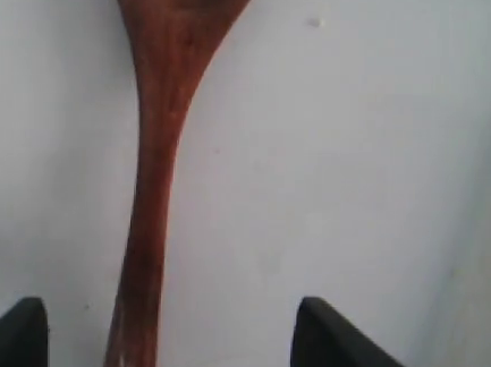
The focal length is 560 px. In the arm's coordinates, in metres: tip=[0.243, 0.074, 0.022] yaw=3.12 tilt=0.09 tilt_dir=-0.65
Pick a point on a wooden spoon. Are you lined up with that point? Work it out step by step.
Wooden spoon: at (154, 208)
Spot straight below the gripper: (179, 278)
Gap right in the picture ≈ -0.006 m
Gap up in the picture ≈ 0.022 m
Picture right, in the arm's axes = (cos(yaw), sin(yaw)) = (cos(3.12), sin(3.12)) = (-1.000, 0.022)
Picture up, in the arm's axes = (-sin(yaw), cos(yaw)) = (-0.022, -1.000)
Move = gap right × picture right + gap up × picture up = -0.006 × (-1.000, 0.022) + 0.022 × (-0.022, -1.000) = (0.006, -0.022) m
New position = tip + move = (0.243, 0.074) + (0.006, -0.022) = (0.249, 0.052) m
Length of the move = √(0.006² + (-0.022)²) = 0.023 m
Lined up (within 0.02 m)? 0.023 ≥ 0.02, so no
